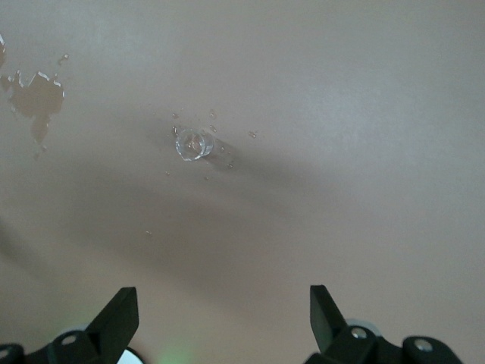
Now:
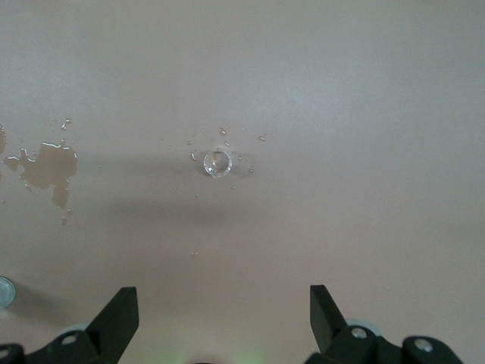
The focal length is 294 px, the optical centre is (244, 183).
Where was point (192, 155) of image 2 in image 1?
[174, 130]
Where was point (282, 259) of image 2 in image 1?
[235, 272]
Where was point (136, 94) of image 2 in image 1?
[137, 48]
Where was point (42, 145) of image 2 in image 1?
[36, 73]
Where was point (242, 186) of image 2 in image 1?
[216, 179]
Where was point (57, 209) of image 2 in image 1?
[34, 142]
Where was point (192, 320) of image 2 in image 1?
hidden
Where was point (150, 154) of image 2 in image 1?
[133, 115]
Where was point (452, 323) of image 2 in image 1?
out of view
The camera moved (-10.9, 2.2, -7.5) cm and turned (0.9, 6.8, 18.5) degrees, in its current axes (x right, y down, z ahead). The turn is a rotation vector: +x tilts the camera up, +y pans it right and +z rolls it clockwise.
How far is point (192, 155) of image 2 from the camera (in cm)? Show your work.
In image 1: (174, 130)
Lens distortion: small
Corrected for the turn = (174, 130) rotated by (-0.9, -6.8, -18.5) degrees = (123, 164)
Shift in x = 123 - 192 = -69 px
Pixels from centre = 123 - 244 = -121 px
Depth = (focal length * move right - pixels from centre * move ahead) / shift = (294 * (-10.9) - (-121) * (-7.5)) / (-69) = (-3204.6 - 907.5) / (-69) = -4112.1 / (-69) = 59.6 cm
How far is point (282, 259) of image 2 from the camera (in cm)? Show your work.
In image 1: (235, 272)
Lens distortion: small
Corrected for the turn = (235, 272) rotated by (-0.9, -6.8, -18.5) degrees = (230, 281)
Shift in x = 230 - 282 = -52 px
Pixels from centre = 230 - 244 = -14 px
Depth = (focal length * move right - pixels from centre * move ahead) / shift = (294 * (-10.9) - (-14) * (-7.5)) / (-52) = (-3204.6 - 105) / (-52) = -3309.6 / (-52) = 63.6 cm
